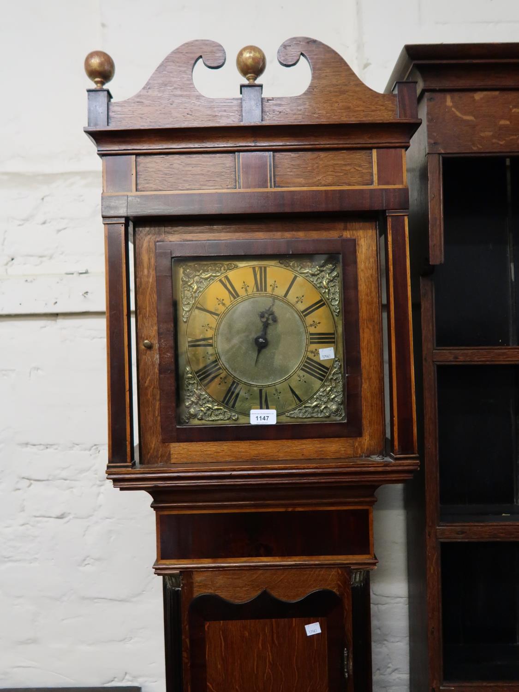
The real width of the brass clock dial seen at column 260, row 338 is roughly 0.3 m.
Going by longest dimension, the larger of the oak panel seen at column 186, row 171 and the clock hand seen at column 266, row 322 is the oak panel.
The camera is separated from the clock hand seen at column 266, row 322 by 1.6 m.
